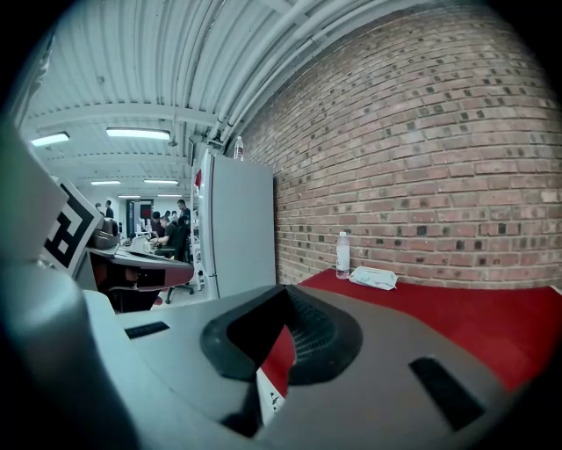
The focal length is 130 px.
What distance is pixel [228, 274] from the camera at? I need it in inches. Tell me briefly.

The distance from the camera to pixel [228, 274] is 33.9 in.

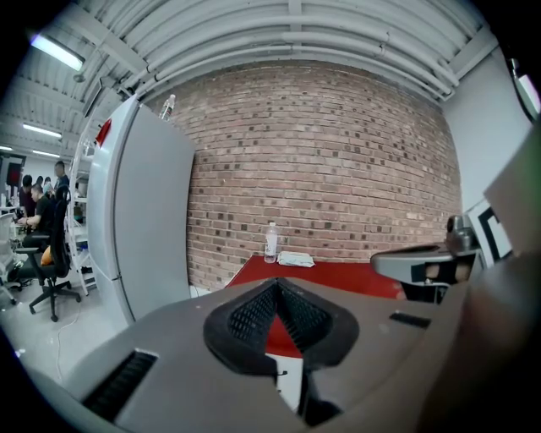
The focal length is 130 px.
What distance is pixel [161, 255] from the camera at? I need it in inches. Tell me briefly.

The distance from the camera to pixel [161, 255] is 23.7 in.

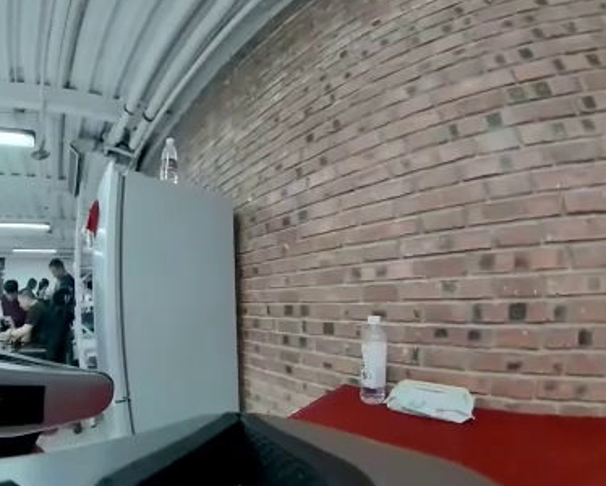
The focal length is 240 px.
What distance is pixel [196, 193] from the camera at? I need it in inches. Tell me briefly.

The distance from the camera to pixel [196, 193] is 37.4 in.

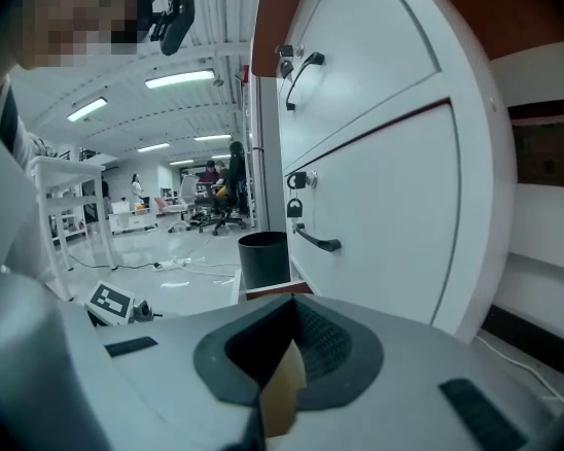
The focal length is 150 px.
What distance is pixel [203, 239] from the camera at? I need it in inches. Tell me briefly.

The distance from the camera to pixel [203, 239] is 65.7 in.

